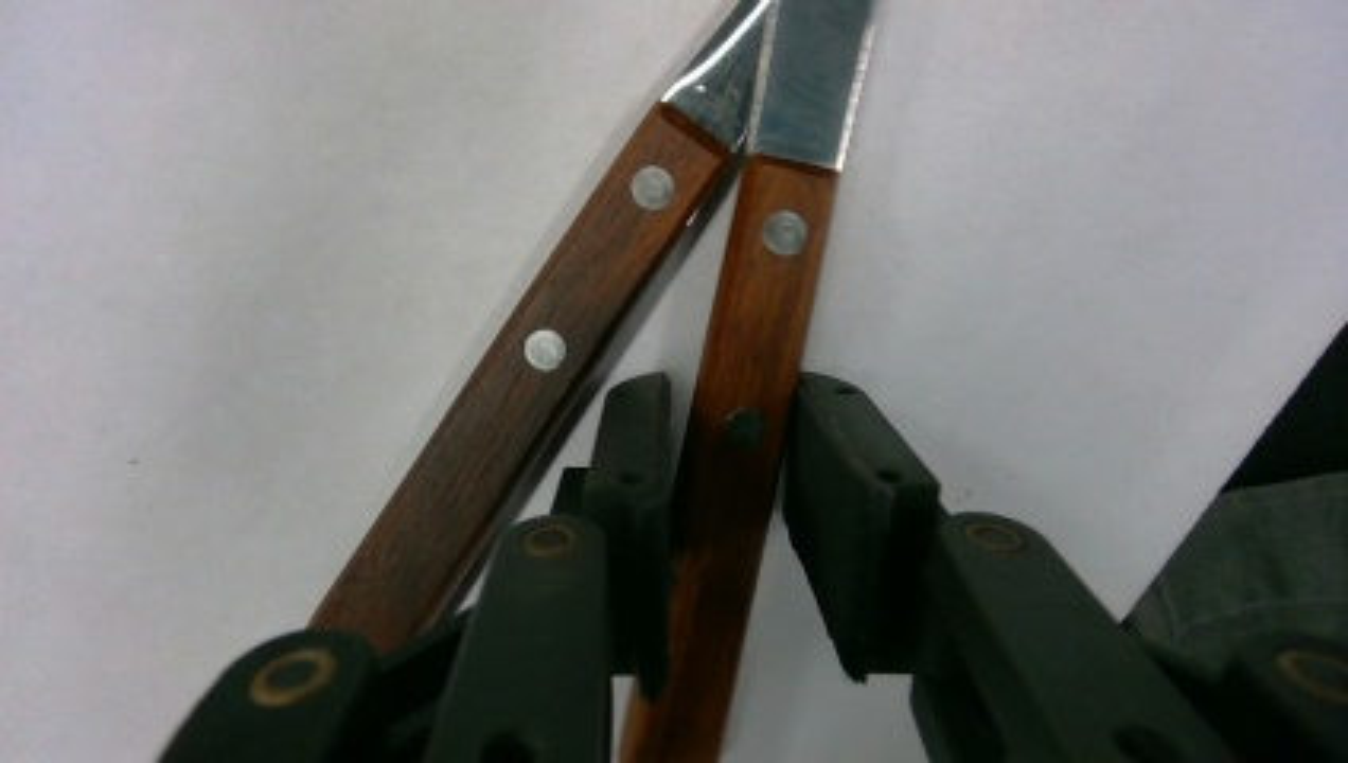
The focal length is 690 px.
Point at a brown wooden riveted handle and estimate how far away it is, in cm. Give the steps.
Position in the image: (405, 580)
Edges: (480, 360), (563, 414)
Size in the image = √((563 - 480)² + (414 - 360)²) = 99 px
Actual size ≈ 1.4 cm
Distance from the camera = focal length × actual size / size in the image = 690 × 1.4 / 99 = 9.8 cm
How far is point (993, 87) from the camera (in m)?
0.100
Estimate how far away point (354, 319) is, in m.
0.106
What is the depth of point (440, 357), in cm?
10.7
